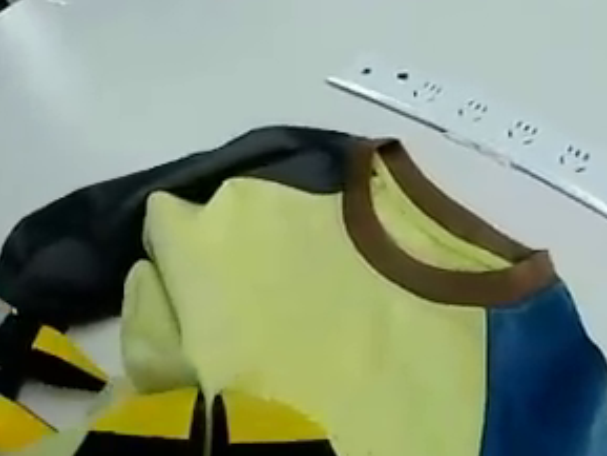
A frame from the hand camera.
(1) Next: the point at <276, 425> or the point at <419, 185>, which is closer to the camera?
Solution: the point at <276, 425>
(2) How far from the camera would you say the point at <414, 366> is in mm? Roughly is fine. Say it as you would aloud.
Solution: one hundred ninety-eight millimetres
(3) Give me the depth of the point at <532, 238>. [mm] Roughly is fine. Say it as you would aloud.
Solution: two hundred thirty-one millimetres
